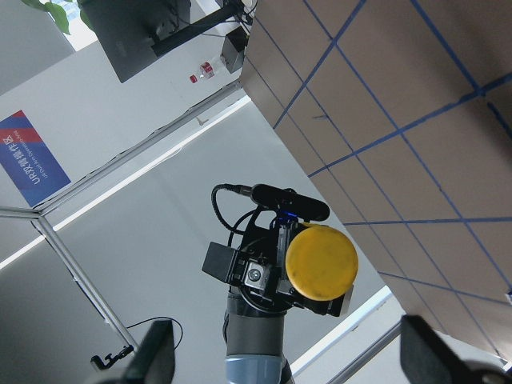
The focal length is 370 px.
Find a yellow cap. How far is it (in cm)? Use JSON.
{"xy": [321, 254], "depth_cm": 20.1}
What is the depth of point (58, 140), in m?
2.637
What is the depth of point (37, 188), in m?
2.587
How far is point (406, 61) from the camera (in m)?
0.659
